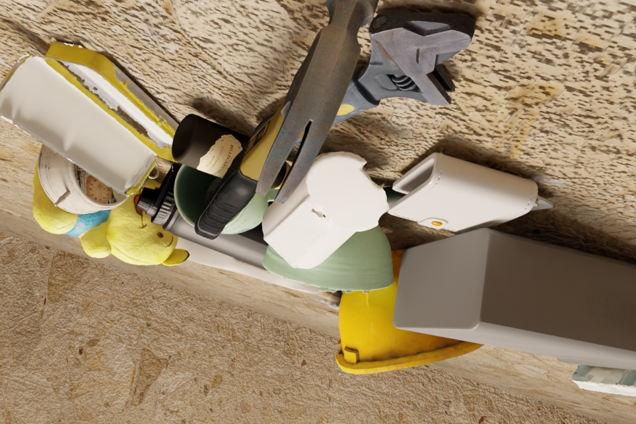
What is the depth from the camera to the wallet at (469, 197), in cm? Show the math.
Edge pixels: (412, 167), (550, 208)
Physical size across the line of sight ≈ 12.3 cm
Size in the image = √((550 − 412)² + (208 − 167)²) = 144 px
Focal length ≈ 610 px
Depth = focal length × physical size / size in the image = 610 × 12.3 / 144 = 52.1 cm
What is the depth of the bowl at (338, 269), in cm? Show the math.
Edge pixels: (264, 267), (390, 244)
Physical size across the line of sight ≈ 14.5 cm
Size in the image = √((390 − 264)² + (267 − 244)²) = 128 px
Depth = focal length × physical size / size in the image = 610 × 14.5 / 128 = 69.1 cm
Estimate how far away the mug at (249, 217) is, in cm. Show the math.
Edge pixels: (173, 189), (261, 222)
Physical size across the line of sight ≈ 10.3 cm
Size in the image = √((261 − 173)² + (222 − 189)²) = 94 px
Depth = focal length × physical size / size in the image = 610 × 10.3 / 94 = 66.8 cm
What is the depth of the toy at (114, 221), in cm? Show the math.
Edge pixels: (35, 167), (188, 258)
Physical size across the line of sight ≈ 23.5 cm
Size in the image = √((188 − 35)² + (258 − 167)²) = 178 px
Depth = focal length × physical size / size in the image = 610 × 23.5 / 178 = 80.5 cm
